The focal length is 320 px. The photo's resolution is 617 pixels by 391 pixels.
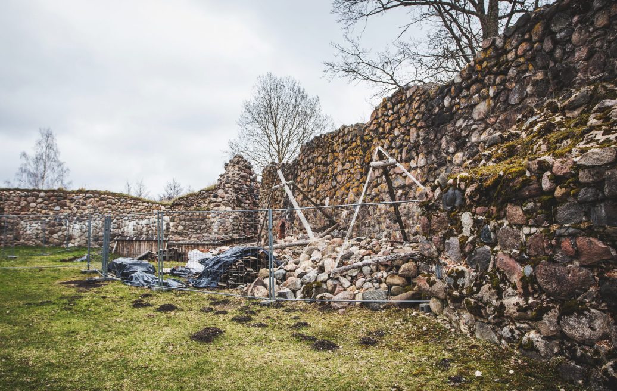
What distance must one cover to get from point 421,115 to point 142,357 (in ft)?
21.2

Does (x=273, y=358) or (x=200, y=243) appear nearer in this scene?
(x=273, y=358)

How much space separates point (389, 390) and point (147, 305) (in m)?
4.37

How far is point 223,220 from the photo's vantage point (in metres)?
15.6

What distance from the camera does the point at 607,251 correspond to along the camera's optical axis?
218 cm

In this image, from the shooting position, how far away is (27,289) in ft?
20.3

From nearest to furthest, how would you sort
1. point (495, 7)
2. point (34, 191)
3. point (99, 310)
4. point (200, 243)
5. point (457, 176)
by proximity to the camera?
point (457, 176) → point (99, 310) → point (495, 7) → point (200, 243) → point (34, 191)

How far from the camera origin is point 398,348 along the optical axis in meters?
3.44

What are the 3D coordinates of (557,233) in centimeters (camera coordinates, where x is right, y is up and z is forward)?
(193, -29, 252)

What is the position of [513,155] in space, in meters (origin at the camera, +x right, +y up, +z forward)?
(2.27, 0.44, 3.59)

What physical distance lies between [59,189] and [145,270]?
516 inches

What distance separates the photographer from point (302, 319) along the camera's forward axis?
4676mm

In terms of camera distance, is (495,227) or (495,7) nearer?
(495,227)

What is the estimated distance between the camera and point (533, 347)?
266 centimetres

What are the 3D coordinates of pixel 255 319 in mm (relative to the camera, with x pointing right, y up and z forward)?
(-766, -1785, 4664)

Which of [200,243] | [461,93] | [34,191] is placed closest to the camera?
[461,93]

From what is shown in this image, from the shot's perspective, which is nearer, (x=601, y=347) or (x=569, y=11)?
(x=601, y=347)

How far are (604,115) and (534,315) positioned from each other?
5.90 feet

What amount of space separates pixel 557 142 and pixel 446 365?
2.28 meters

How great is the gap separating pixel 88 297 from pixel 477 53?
8105 millimetres

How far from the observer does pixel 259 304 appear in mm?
5453

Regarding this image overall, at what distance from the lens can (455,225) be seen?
12.5ft

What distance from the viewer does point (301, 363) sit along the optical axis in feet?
10.4
